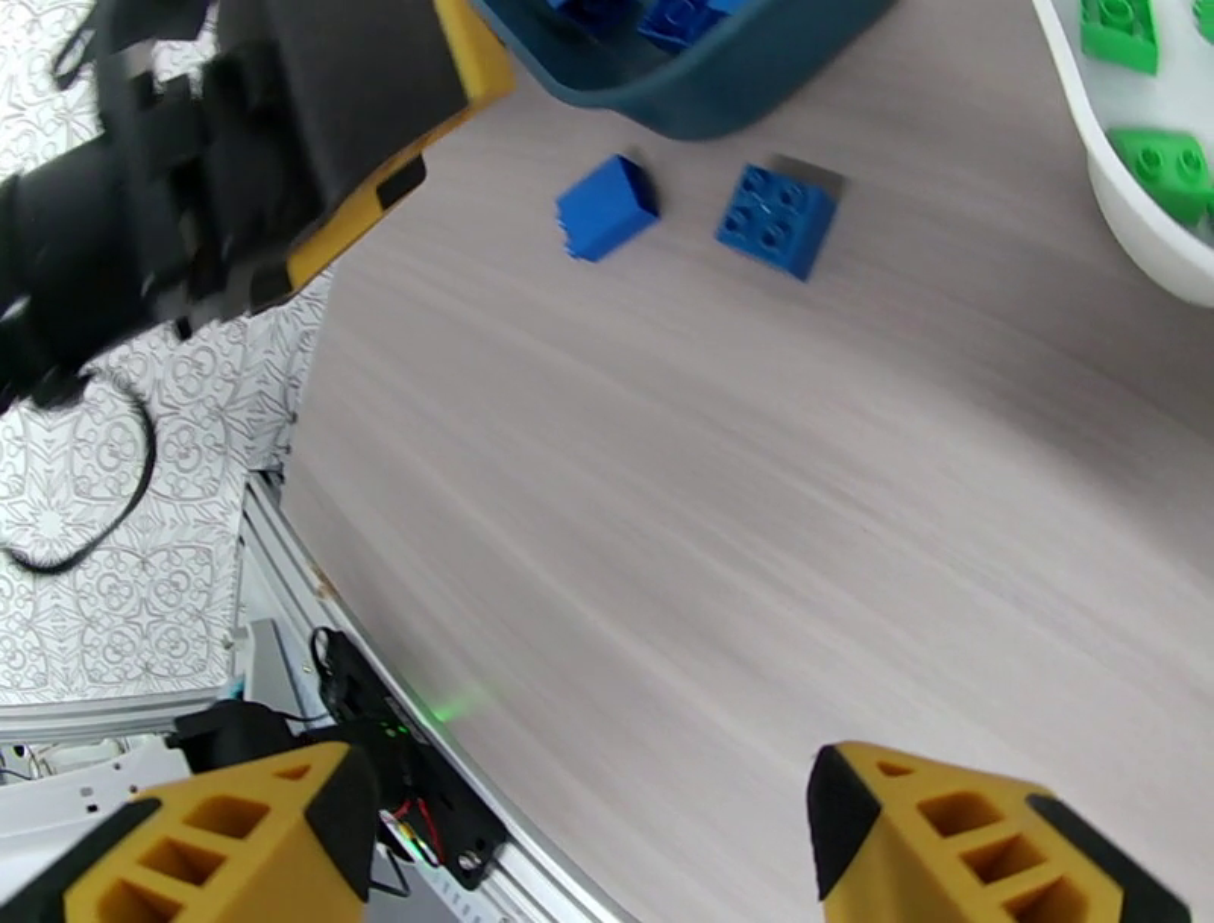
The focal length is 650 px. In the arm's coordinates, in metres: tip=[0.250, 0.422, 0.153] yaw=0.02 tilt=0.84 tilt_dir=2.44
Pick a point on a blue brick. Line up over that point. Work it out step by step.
Blue brick: pixel (777, 219)
Where the gripper would land: (878, 623)
Error right in the image ≈ -0.023 m
Error up in the image ≈ 0.136 m
Image right, in the arm's axes = (cos(yaw), sin(yaw)) = (cos(0.02), sin(0.02)) = (1.000, 0.020)
Image up, in the arm's axes = (-sin(yaw), cos(yaw)) = (-0.020, 1.000)
Move = error right × image right + error up × image up = -0.023 × (1.000, 0.020) + 0.136 × (-0.020, 1.000) = (-0.026, 0.136) m
New position = tip + move = (0.250, 0.422) + (-0.026, 0.136) = (0.224, 0.558) m
Distance to move = √((-0.026)² + 0.136²) = 0.138 m
Lined up already (within 0.02 m)? 0.138 ≥ 0.02, so no
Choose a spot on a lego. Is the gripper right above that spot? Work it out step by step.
Lego: pixel (676, 23)
Where the gripper would land: (878, 623)
Error right in the image ≈ -0.054 m
Error up in the image ≈ 0.239 m
Image right, in the arm's axes = (cos(yaw), sin(yaw)) = (cos(0.02), sin(0.02)) = (1.000, 0.020)
Image up, in the arm's axes = (-sin(yaw), cos(yaw)) = (-0.020, 1.000)
Move = error right × image right + error up × image up = -0.054 × (1.000, 0.020) + 0.239 × (-0.020, 1.000) = (-0.059, 0.238) m
New position = tip + move = (0.250, 0.422) + (-0.059, 0.238) = (0.191, 0.660) m
Distance to move = √((-0.059)² + 0.238²) = 0.245 m
Lined up (within 0.02 m)? 0.245 ≥ 0.02, so no
